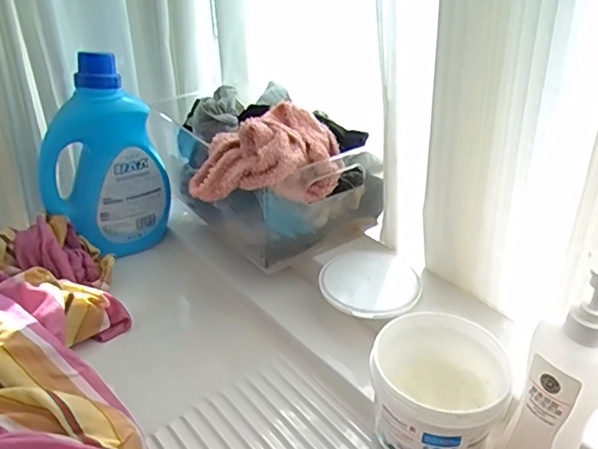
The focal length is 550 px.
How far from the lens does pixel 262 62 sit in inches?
36.20

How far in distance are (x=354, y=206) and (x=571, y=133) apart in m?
0.300

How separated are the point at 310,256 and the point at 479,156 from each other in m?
0.255

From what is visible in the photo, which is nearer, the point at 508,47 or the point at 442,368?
the point at 508,47

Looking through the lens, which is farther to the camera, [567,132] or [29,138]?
[29,138]

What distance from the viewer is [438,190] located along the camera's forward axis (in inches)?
23.89

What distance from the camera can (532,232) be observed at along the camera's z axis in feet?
1.811

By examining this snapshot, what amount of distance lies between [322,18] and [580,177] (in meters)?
0.604

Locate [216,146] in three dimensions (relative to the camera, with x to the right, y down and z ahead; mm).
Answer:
(-97, -92, 647)

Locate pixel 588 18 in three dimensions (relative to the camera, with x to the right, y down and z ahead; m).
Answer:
(0.229, -0.163, 0.434)

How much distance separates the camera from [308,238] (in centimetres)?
69.8

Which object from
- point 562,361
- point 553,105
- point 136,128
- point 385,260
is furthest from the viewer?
point 136,128

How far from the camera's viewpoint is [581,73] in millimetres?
453

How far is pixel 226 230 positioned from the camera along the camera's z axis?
2.402ft

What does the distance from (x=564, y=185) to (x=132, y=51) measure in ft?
2.094

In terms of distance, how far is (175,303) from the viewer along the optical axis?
84.8 cm

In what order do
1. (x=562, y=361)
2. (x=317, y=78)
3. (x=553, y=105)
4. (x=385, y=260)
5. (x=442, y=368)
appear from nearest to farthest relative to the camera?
1. (x=562, y=361)
2. (x=553, y=105)
3. (x=442, y=368)
4. (x=385, y=260)
5. (x=317, y=78)

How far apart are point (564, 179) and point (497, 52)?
0.131m

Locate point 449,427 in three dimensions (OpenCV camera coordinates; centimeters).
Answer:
(12.6, 16.9, 45.7)

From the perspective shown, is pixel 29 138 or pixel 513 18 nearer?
pixel 513 18

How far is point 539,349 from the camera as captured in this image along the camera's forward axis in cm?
43.6

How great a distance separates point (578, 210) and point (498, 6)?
19.8 cm

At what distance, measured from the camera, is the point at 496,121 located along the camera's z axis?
0.527 m
